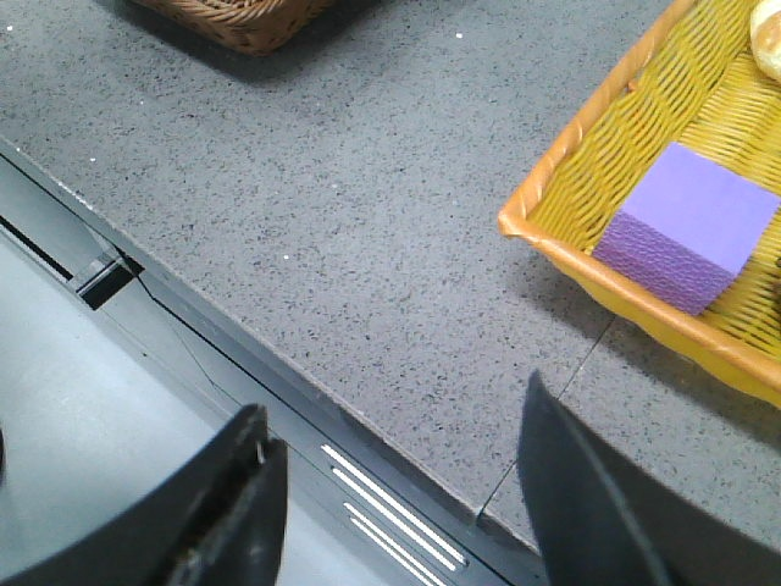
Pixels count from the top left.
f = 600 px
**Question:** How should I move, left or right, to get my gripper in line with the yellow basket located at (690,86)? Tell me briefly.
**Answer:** Right!

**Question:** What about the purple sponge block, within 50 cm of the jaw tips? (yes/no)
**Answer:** Yes

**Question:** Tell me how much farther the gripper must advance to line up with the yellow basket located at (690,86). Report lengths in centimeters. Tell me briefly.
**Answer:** About 33 cm.

